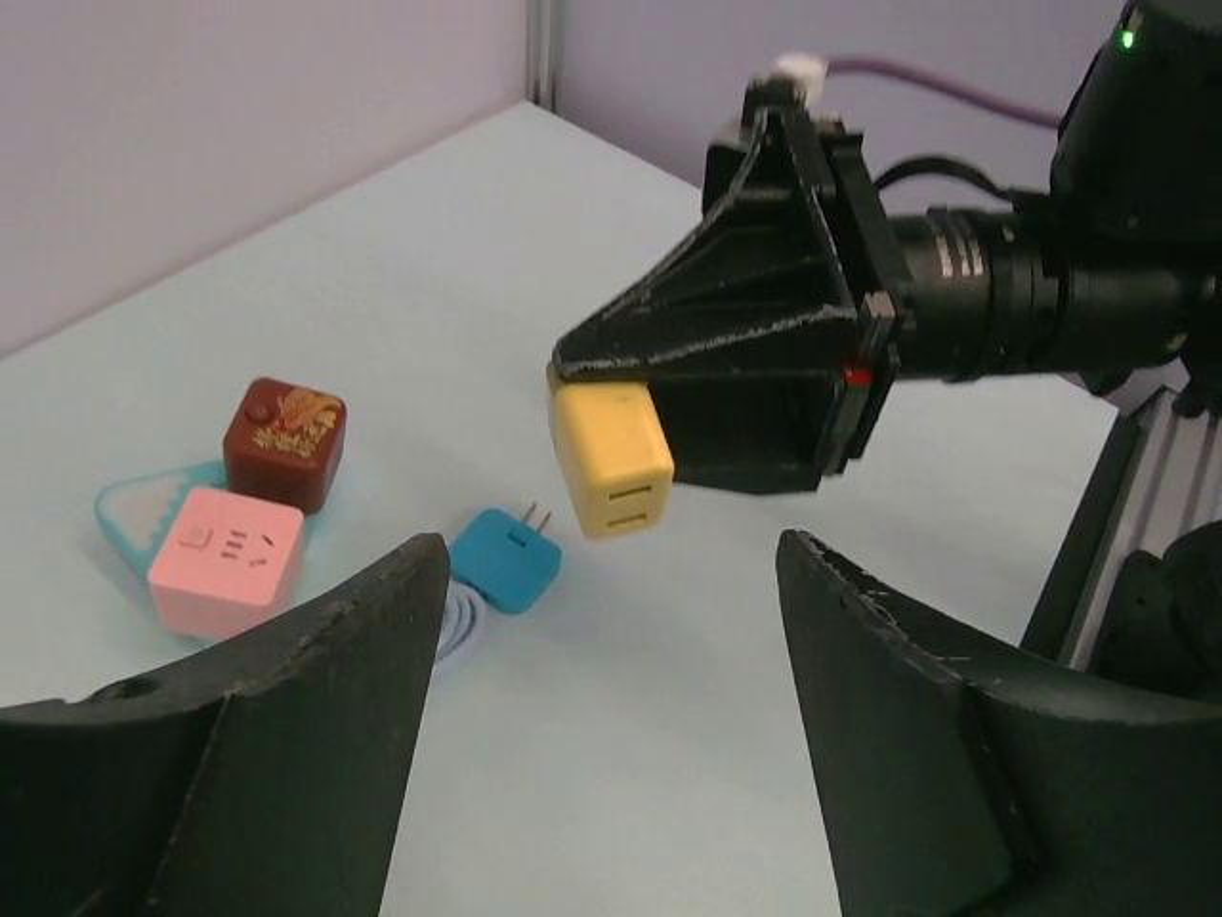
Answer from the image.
The distance separating the blue plug at pixel column 506, row 558 and the pink cube at pixel column 226, row 558 is roughly 16.3 centimetres.
The length of the yellow plug at pixel column 611, row 461 is about 4.4 centimetres.
Measured across, the yellow plug at pixel column 611, row 461 comes to 3.1 centimetres.
The distance of the yellow plug at pixel column 611, row 461 from the brown cube at pixel column 283, row 440 is about 28.7 centimetres.
As far as I can tell, the pink cube at pixel column 226, row 558 is 37.6 centimetres from the camera.
